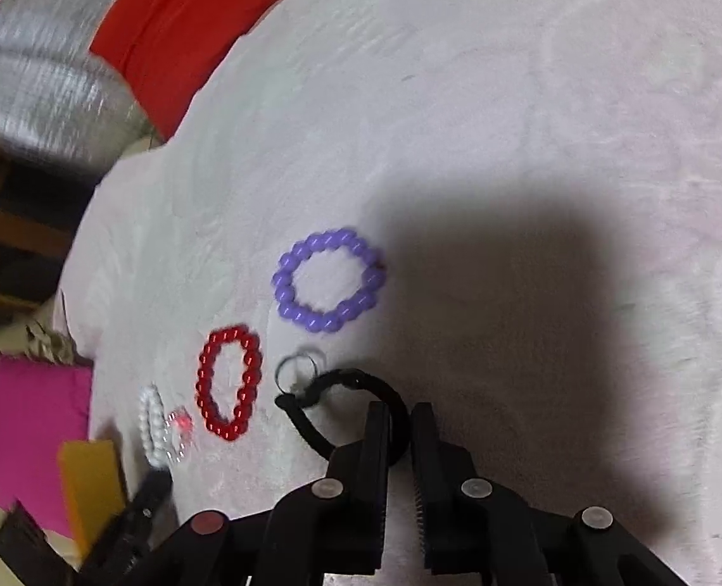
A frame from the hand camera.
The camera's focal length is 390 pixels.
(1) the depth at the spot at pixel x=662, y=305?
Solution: about 8.4cm
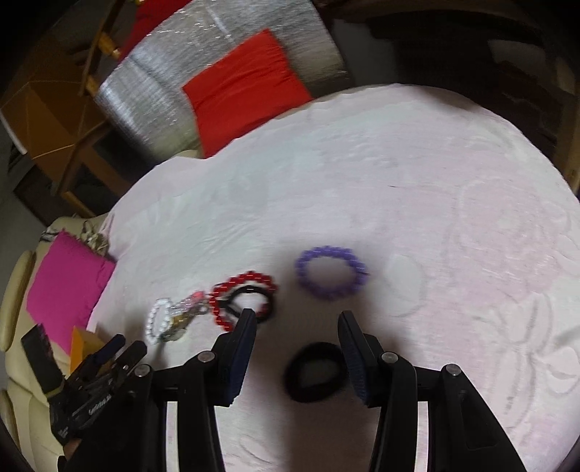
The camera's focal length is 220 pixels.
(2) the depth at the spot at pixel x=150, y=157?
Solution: about 87.0cm
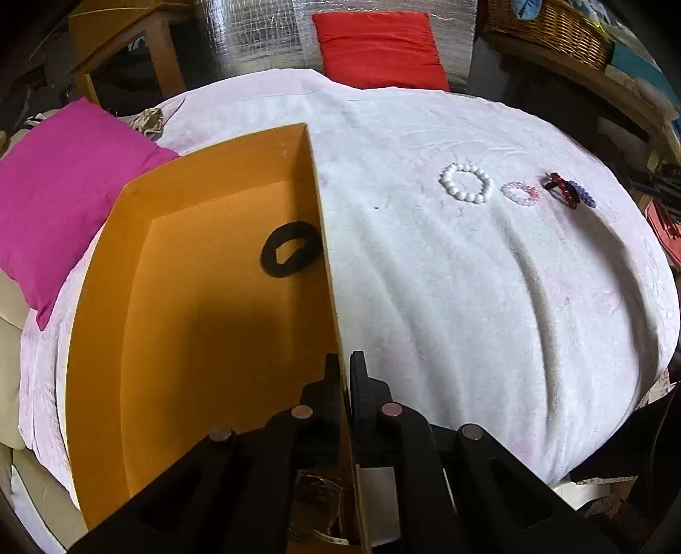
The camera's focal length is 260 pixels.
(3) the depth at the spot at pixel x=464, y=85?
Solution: about 73.1cm
